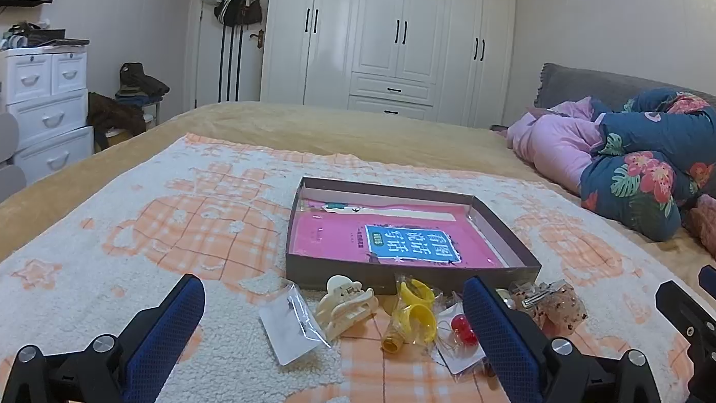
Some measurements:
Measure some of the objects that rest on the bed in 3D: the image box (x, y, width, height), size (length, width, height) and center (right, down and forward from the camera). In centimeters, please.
clear plastic packet: [259, 283, 72, 83], [6.6, 3.2, 2.5], [-5.3, 9.8, 23.2] cm
clear plastic packet: [381, 275, 63, 79], [6.9, 4.7, 2.8], [5.1, 10.1, 26.0] cm

